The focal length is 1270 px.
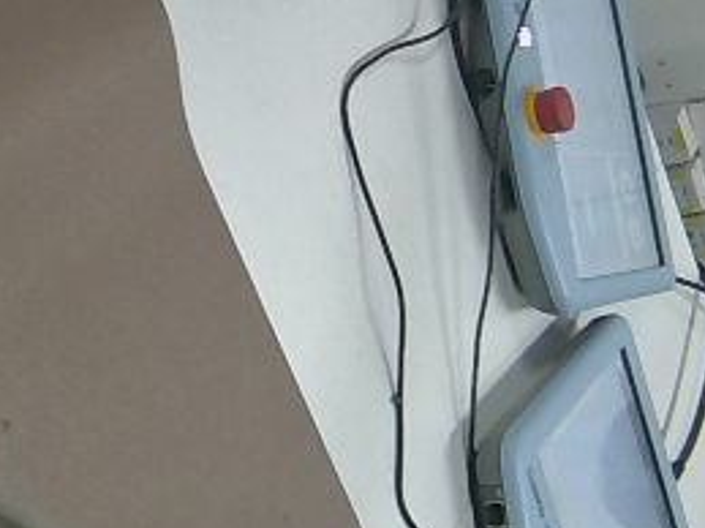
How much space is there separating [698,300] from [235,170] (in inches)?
26.79

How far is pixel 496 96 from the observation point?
2.763ft

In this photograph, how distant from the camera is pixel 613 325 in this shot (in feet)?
3.026

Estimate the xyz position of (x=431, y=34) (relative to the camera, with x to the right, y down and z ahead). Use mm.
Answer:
(50, -148, 826)

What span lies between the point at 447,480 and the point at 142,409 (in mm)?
416

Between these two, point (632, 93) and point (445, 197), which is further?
point (632, 93)

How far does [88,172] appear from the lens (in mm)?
356

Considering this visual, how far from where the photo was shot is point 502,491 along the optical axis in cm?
75.6

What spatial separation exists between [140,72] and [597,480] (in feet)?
1.823

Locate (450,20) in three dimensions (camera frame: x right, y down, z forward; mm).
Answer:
(64, -161, 851)

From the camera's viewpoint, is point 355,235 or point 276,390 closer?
point 276,390

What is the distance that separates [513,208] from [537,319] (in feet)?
0.282

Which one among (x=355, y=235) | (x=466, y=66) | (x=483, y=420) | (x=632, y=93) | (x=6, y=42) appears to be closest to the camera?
(x=6, y=42)

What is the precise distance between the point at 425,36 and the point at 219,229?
0.446 meters

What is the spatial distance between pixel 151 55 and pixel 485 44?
48.6 centimetres

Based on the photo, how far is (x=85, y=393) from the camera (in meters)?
0.344

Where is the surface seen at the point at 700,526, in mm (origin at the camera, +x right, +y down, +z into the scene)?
(281, 215, 1103)

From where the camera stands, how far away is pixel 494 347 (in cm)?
83.0

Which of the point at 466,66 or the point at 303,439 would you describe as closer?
the point at 303,439

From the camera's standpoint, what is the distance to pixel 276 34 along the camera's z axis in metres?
0.674

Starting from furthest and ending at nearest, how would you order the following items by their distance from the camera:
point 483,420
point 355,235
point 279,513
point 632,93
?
1. point 632,93
2. point 483,420
3. point 355,235
4. point 279,513

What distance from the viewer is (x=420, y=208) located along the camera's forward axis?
2.552 ft

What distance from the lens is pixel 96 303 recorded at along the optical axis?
0.352 metres
